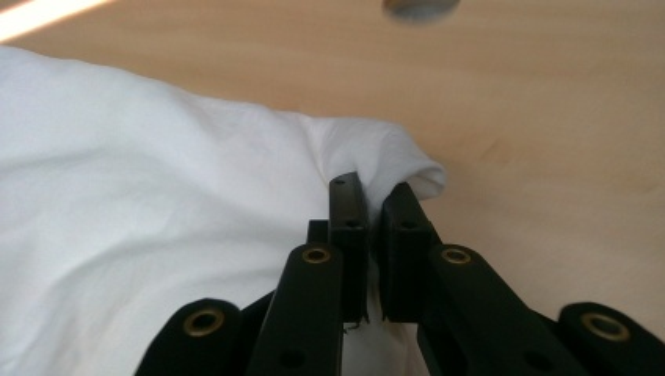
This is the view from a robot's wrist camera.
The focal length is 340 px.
**Say whether the spot at pixel column 454, row 271 sits closer to the lens than the white garment at column 140, row 188 does.**
Yes.

**Please identify which of the spot at pixel column 65, row 196 and the spot at pixel column 184, row 63 is nearest the camera.**
Going with the spot at pixel column 65, row 196.

**What's the camera depth reading for the spot at pixel column 245, row 28?**
The depth is 241 mm.

**Which one is more distant from the lens: the spot at pixel column 391, row 148 or the spot at pixel column 579, row 97?**
Farther: the spot at pixel column 579, row 97

**Tell me how far into the scene the spot at pixel column 507, row 121 sits, measured from the camera.**
About 163 mm from the camera.

